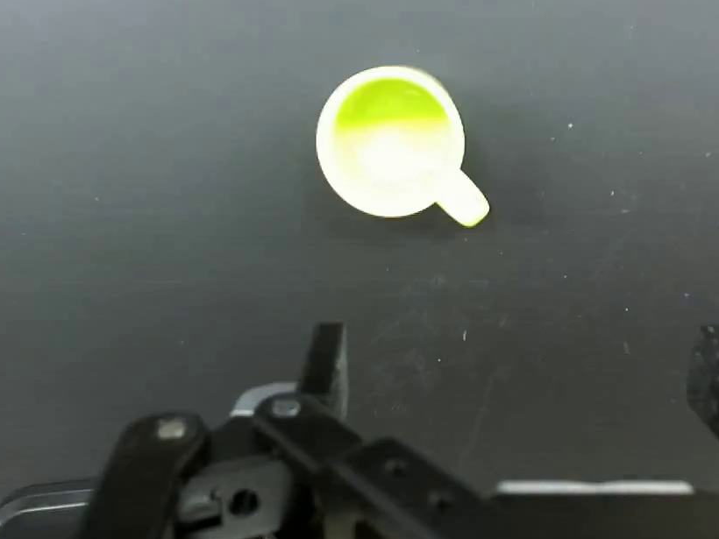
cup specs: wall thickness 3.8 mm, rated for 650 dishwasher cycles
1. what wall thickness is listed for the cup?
3.8 mm
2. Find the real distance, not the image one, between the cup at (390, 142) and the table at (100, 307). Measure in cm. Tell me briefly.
The distance is about 27.2 centimeters.
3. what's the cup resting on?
The cup is on a dark, flat surface.
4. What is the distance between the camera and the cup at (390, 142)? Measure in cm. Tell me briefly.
Close to 46.4 centimeters.
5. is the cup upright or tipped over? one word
upright
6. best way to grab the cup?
gently, by rim or handle
